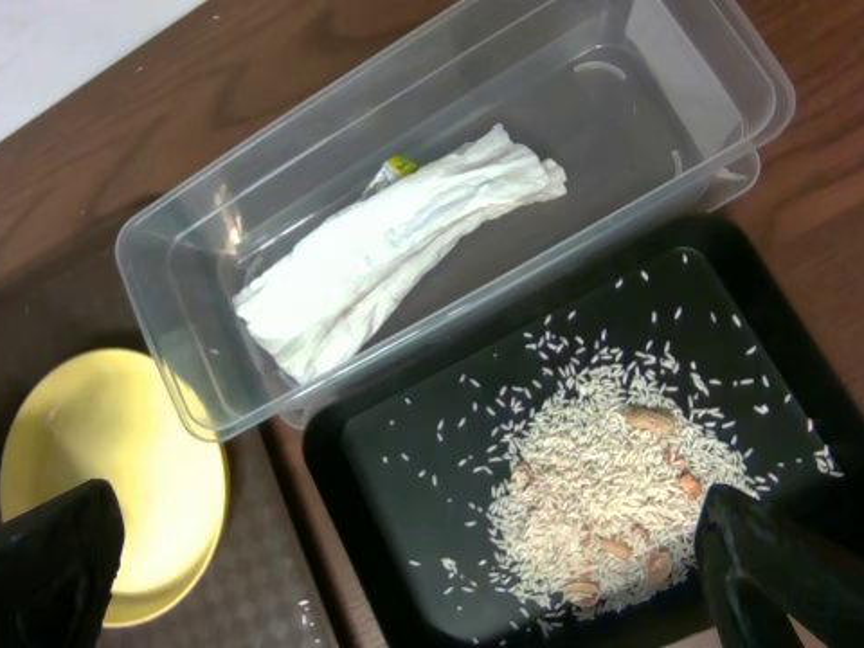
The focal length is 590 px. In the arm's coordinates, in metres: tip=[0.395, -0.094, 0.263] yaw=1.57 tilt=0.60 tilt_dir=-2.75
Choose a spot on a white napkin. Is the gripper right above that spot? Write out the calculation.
White napkin: at (317, 305)
Where the gripper would land: (517, 433)
Gap right in the picture ≈ -0.113 m
Gap up in the picture ≈ 0.076 m
Picture right, in the arm's axes = (cos(yaw), sin(yaw)) = (cos(1.57), sin(1.57)) = (0.001, 1.000)
Picture up, in the arm's axes = (-sin(yaw), cos(yaw)) = (-1.000, 0.001)
Move = gap right × picture right + gap up × picture up = -0.113 × (0.001, 1.000) + 0.076 × (-1.000, 0.001) = (-0.076, -0.113) m
Target = tip + move = (0.395, -0.094) + (-0.076, -0.113) = (0.319, -0.207) m
Length of the move = √((-0.076)² + (-0.113)²) = 0.136 m
Lined up (within 0.02 m)? 0.136 ≥ 0.02, so no
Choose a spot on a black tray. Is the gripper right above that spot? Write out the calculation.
Black tray: at (400, 522)
Where the gripper would land: (517, 433)
Gap right in the picture ≈ -0.073 m
Gap up in the picture ≈ -0.057 m
Picture right, in the arm's axes = (cos(yaw), sin(yaw)) = (cos(1.57), sin(1.57)) = (0.001, 1.000)
Picture up, in the arm's axes = (-sin(yaw), cos(yaw)) = (-1.000, 0.001)
Move = gap right × picture right + gap up × picture up = -0.073 × (0.001, 1.000) + (-0.057) × (-1.000, 0.001) = (0.057, -0.073) m
Target = tip + move = (0.395, -0.094) + (0.057, -0.073) = (0.452, -0.167) m
Length of the move = √(0.057² + (-0.073)²) = 0.093 m
Lined up (within 0.02 m)? 0.093 ≥ 0.02, so no
